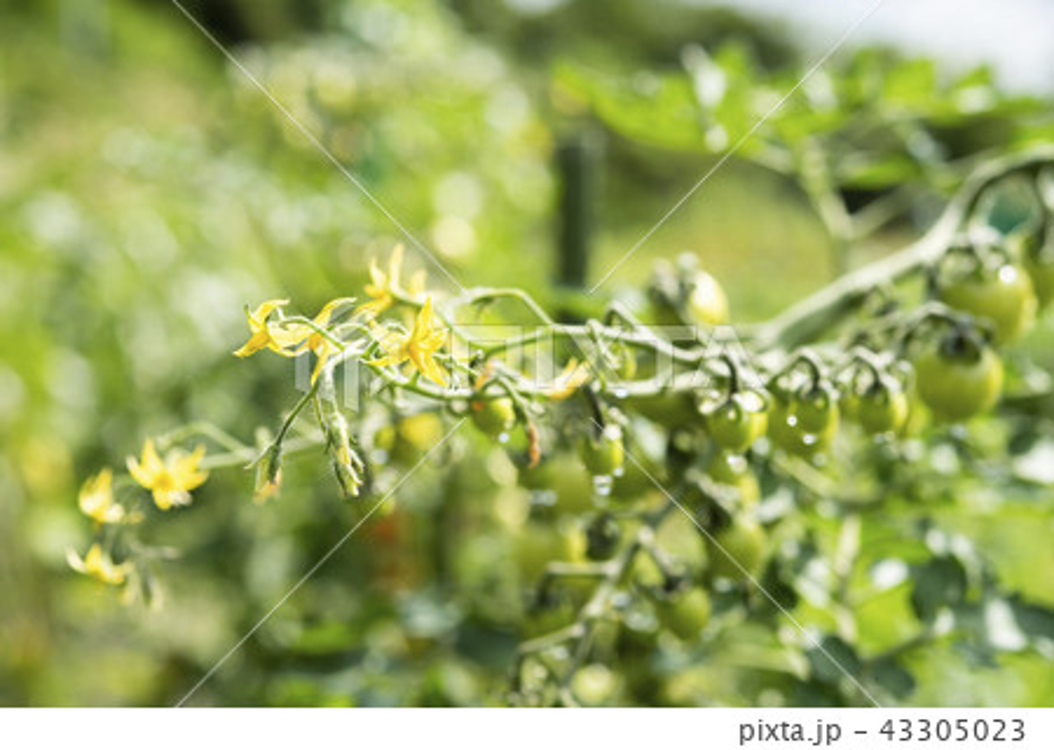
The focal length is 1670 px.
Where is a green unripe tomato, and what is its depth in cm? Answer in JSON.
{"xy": [996, 301], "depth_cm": 45.1}
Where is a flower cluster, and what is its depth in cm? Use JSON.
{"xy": [127, 512], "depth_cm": 46.0}
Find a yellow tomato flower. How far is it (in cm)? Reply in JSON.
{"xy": [418, 345], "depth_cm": 36.3}
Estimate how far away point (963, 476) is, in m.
0.506
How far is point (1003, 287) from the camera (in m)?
0.449
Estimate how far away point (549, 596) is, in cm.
46.0
